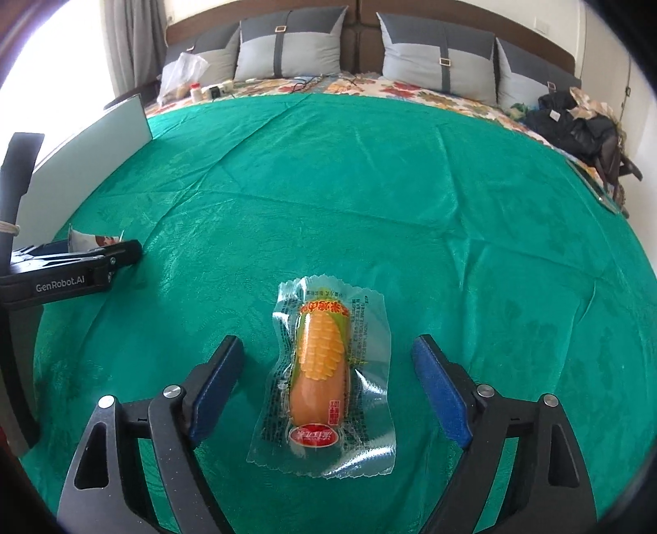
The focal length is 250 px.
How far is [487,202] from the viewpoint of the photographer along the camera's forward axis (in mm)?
194

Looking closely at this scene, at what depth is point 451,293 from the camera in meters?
0.138

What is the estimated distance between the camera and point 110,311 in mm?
132

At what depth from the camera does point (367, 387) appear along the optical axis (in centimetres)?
10.3

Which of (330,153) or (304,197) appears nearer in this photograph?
(304,197)

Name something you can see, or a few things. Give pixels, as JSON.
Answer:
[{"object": "clear-wrapped corn-printed sausage", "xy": [322, 369]}, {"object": "white packet", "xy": [88, 239]}]

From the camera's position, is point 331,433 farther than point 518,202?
No

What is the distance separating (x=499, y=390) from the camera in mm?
100

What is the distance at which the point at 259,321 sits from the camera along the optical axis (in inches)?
5.16

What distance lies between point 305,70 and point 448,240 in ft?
3.897

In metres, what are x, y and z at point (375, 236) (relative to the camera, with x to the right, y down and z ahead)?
(0.035, -0.025, 0.167)

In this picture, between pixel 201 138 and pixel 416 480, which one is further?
pixel 201 138

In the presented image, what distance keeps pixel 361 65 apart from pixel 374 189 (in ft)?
4.088

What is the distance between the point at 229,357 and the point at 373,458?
0.073 meters

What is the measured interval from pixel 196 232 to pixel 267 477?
0.558 feet

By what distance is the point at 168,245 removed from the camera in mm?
169

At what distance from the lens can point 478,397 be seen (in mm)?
64

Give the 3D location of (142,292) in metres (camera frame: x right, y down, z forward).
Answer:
(-0.127, 0.013, 0.142)
